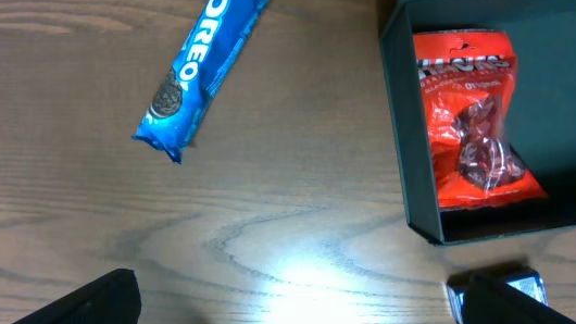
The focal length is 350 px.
Query: Estimate how far from the lens the point at (243, 221) is. In cm, please.
Result: 34.3 centimetres
Query: For my depth test, please say which of the point at (74, 285) and the point at (526, 181) is the farther object.
Result: the point at (74, 285)
Query: Identify the one closer to the camera: the point at (230, 201) or the point at (483, 85).
Result: the point at (483, 85)
Query: Estimate how far from the lens the point at (510, 185) is. In cm, please.
Result: 27.6 centimetres
Query: Looking at this photo, what's the depth of the point at (239, 22) (cm)?
Result: 30.8 centimetres
